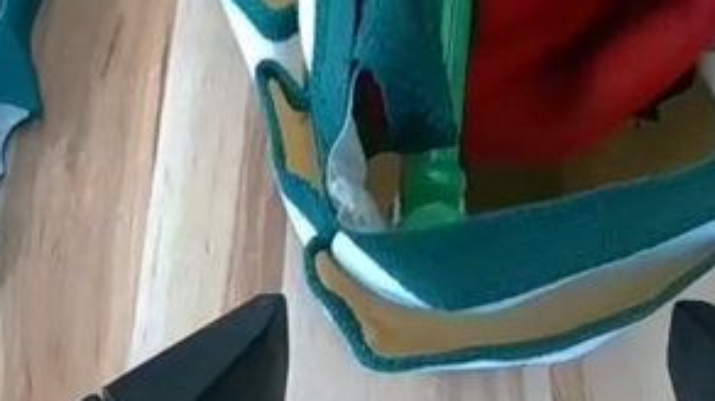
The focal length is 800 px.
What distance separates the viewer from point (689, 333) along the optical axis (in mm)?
99

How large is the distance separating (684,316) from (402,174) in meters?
0.055

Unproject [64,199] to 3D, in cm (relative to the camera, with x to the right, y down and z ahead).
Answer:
(-9.3, 0.0, 26.0)

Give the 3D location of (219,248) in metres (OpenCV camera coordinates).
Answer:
(-0.044, 0.016, 0.260)

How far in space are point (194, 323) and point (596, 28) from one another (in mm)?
152

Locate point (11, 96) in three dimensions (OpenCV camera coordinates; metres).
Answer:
(-0.110, -0.033, 0.260)

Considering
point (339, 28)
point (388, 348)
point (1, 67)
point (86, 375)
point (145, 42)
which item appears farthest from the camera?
point (145, 42)

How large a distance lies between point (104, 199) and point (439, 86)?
0.160 meters

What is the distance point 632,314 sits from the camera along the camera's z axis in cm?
15.9

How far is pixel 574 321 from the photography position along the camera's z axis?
0.155m

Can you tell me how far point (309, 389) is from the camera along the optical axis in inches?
9.71

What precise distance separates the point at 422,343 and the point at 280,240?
0.121 metres

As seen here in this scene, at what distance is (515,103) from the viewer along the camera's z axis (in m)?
0.178

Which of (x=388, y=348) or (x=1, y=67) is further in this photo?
(x=1, y=67)

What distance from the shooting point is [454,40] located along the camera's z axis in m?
0.159

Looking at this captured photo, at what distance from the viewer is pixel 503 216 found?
12.3 cm

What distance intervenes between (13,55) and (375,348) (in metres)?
0.175

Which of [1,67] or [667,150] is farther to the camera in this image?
[1,67]

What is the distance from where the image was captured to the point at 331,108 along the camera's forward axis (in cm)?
13.1

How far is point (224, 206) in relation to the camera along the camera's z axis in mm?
266

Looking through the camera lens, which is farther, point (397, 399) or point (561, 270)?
point (397, 399)

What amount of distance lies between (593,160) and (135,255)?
15.0cm

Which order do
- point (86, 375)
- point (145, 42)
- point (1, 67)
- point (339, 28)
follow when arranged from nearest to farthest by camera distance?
point (339, 28), point (86, 375), point (1, 67), point (145, 42)
